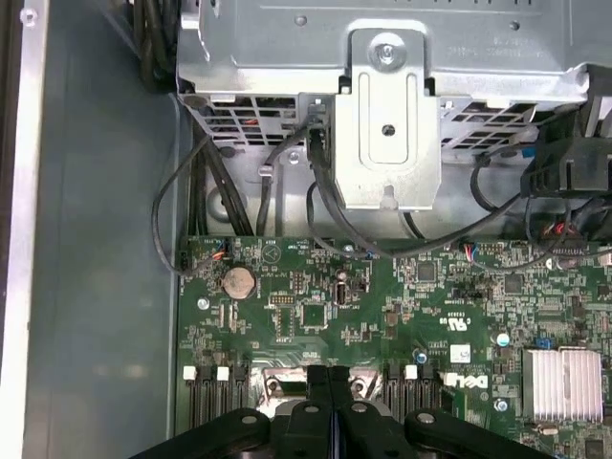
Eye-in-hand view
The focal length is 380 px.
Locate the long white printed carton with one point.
No long white printed carton in view.
